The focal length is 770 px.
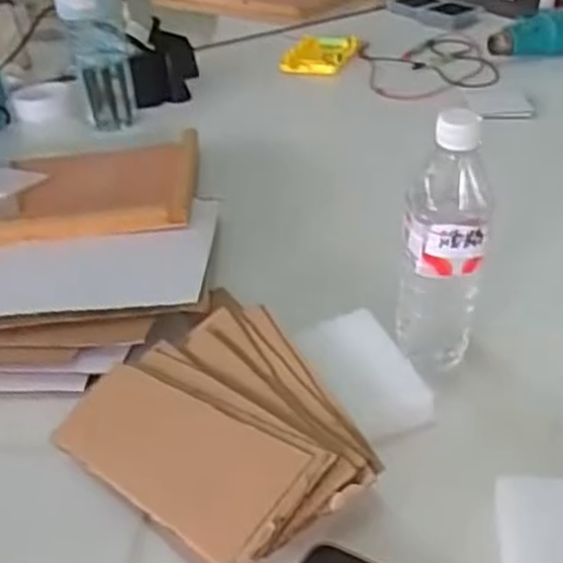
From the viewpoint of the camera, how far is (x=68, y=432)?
2.010ft

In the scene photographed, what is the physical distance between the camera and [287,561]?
1.579 feet

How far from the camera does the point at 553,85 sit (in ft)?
3.784

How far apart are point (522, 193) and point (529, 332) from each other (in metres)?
0.243

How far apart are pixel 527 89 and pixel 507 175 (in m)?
0.303

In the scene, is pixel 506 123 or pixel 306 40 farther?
pixel 306 40

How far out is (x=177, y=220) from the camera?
808mm

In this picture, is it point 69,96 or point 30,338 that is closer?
point 30,338

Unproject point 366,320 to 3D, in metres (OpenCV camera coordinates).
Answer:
(0.074, 0.033, 0.659)

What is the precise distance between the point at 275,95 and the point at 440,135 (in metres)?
0.726

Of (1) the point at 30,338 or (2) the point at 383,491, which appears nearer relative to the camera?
(2) the point at 383,491

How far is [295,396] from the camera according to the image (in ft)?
1.894

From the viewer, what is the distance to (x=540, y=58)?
125.8cm

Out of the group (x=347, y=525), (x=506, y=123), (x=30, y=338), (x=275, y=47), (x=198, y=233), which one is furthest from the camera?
(x=275, y=47)

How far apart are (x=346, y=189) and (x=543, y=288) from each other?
1.173 feet

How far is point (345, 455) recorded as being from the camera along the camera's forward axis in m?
0.509

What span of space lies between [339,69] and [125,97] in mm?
358

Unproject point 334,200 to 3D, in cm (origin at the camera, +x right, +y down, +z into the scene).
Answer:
(7.2, -10.8, 102.9)

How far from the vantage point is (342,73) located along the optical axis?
1287 mm

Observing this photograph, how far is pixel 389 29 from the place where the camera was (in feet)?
4.740

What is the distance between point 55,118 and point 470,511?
0.896 metres

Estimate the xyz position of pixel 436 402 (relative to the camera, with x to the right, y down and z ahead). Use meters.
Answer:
(0.124, 0.096, 0.603)

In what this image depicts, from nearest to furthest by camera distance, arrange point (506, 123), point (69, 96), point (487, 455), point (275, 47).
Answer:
point (487, 455) → point (506, 123) → point (69, 96) → point (275, 47)
